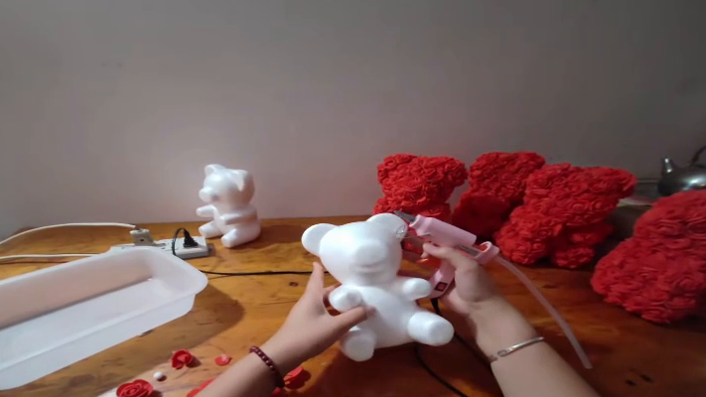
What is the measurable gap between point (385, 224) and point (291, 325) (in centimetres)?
17.5

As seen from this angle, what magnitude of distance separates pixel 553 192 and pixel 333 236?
439mm

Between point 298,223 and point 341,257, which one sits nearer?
point 341,257

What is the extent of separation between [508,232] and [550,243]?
0.077 m

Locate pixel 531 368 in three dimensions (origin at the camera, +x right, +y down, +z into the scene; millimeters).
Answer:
(170, 209, 267)

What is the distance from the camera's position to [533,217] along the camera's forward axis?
0.610 metres

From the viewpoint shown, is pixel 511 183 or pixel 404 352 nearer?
pixel 404 352

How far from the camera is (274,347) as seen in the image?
24.0 centimetres

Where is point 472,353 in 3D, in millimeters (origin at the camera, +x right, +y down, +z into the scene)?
(148, 247, 347)

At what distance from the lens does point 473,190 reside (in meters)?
0.757

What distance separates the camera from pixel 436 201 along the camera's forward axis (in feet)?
2.030

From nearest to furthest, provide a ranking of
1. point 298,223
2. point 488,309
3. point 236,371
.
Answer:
point 236,371
point 488,309
point 298,223

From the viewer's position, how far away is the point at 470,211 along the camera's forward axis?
2.518 feet

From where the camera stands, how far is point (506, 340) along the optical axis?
0.296 m

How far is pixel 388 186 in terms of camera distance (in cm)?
64.0

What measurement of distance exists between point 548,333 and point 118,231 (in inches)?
33.64

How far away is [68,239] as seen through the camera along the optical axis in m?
0.614

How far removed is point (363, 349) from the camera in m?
0.271

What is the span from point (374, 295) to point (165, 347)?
28.3 cm

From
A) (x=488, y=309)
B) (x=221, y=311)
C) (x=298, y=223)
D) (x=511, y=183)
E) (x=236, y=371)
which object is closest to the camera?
(x=236, y=371)

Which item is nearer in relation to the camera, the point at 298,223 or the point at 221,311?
the point at 221,311

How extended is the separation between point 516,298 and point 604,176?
0.985ft

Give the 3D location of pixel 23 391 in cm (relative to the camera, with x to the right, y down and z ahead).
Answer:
(-34.8, 26.2, 24.5)
